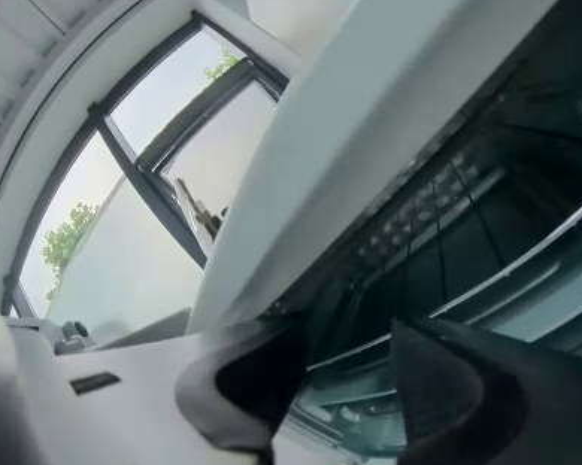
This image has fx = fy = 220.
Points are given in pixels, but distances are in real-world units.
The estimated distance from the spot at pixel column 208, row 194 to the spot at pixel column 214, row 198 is 0.04 meters.
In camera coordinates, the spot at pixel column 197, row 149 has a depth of 1.24 meters.
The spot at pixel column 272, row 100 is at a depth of 1.24 meters.
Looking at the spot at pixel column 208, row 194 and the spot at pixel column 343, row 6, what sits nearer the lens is the spot at pixel column 343, row 6.
